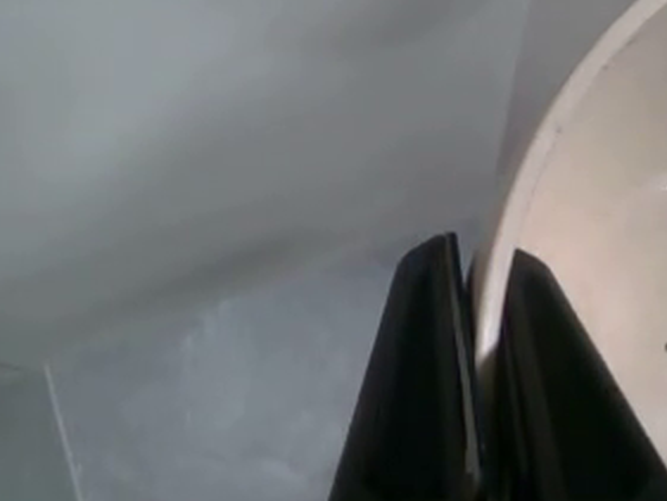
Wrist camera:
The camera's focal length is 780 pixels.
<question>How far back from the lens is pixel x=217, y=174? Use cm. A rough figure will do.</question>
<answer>40 centimetres.</answer>
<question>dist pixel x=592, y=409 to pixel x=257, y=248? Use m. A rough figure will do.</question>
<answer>0.46 metres.</answer>
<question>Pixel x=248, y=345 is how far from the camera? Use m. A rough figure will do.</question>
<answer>0.73 metres.</answer>
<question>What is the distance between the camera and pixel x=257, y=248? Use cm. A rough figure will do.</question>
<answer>54 centimetres.</answer>
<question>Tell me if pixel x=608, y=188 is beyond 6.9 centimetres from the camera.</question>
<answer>Yes.</answer>
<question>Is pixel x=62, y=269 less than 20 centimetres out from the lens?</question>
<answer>No.</answer>
